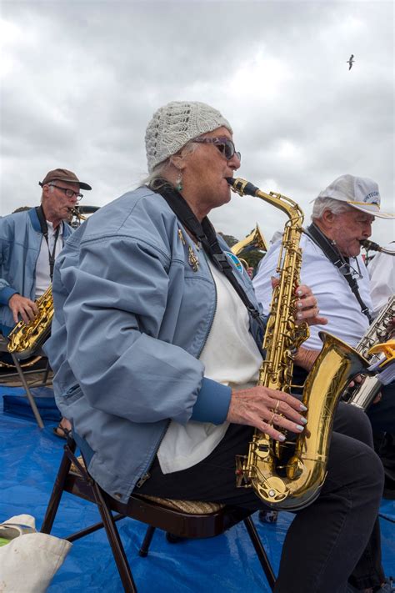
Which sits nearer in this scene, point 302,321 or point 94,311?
point 94,311

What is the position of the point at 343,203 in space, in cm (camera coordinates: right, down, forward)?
(110, -70, 341)

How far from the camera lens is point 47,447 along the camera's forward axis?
12.2ft

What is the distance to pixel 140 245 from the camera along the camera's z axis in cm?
154

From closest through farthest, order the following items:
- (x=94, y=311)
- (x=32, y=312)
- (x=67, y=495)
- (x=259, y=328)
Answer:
1. (x=94, y=311)
2. (x=259, y=328)
3. (x=67, y=495)
4. (x=32, y=312)

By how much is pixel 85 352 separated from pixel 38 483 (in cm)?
212

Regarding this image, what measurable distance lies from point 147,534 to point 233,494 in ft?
3.49

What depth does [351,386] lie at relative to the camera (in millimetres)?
3031

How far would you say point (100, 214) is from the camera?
1.65m

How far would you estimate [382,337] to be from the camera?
325 cm

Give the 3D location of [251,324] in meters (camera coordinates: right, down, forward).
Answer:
(0.24, 0.12, 2.04)

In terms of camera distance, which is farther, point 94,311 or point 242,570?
point 242,570

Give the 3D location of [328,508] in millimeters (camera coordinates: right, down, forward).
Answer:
(441, 711, 1522)

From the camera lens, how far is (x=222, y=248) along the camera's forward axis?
2.31 meters

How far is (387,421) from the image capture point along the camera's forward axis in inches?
124

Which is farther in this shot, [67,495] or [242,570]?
[67,495]

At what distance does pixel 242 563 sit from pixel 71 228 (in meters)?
3.92

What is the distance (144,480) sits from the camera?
62.2 inches

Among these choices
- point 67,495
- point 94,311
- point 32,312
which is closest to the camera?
point 94,311

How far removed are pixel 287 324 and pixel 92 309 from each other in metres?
0.99

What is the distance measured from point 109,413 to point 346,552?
895 millimetres

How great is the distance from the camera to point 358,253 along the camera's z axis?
350 centimetres

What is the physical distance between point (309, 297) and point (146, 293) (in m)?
1.01
